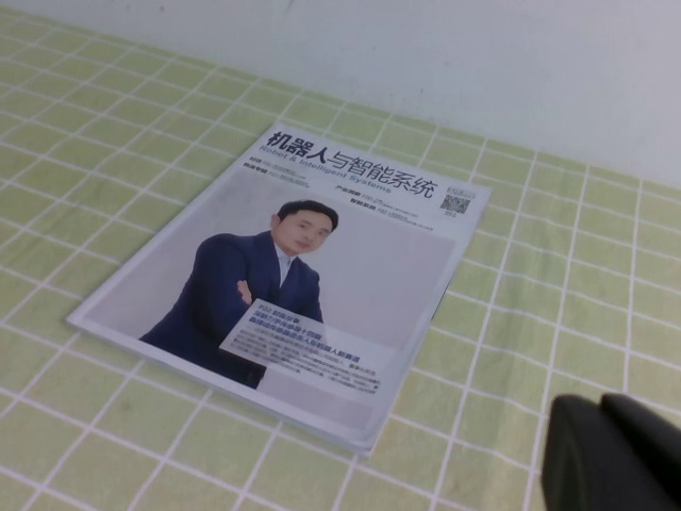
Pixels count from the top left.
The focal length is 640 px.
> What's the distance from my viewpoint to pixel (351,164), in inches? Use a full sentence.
Pixel (351,164) lies at roughly 22.2 in from the camera.
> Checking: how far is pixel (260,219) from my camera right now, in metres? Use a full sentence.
Pixel (260,219) is at a depth of 0.500 m.
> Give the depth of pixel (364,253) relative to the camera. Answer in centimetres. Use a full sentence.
Looking through the camera, pixel (364,253) is about 48.4 cm away.
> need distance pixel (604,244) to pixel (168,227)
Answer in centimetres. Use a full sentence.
The Euclidean distance from pixel (604,244) to pixel (168,227) measures 34.3 cm.
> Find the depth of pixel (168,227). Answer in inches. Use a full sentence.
From the viewpoint of this photo, pixel (168,227) is 19.0 in away.
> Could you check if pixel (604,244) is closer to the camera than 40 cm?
nope
